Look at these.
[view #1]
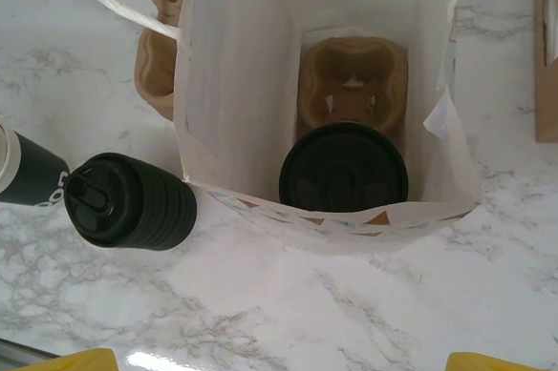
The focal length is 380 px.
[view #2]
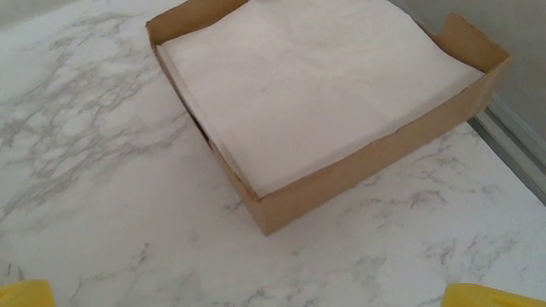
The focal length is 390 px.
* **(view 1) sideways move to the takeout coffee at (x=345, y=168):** 0.042 m right
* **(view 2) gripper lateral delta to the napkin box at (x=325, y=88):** 0.060 m right
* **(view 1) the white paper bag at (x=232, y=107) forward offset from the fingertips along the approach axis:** 0.162 m
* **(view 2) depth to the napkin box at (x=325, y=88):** 0.307 m
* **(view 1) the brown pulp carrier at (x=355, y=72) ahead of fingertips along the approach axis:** 0.368 m
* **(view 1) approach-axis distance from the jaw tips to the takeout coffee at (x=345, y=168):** 0.176 m
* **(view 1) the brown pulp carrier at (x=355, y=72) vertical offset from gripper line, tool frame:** 0.052 m up
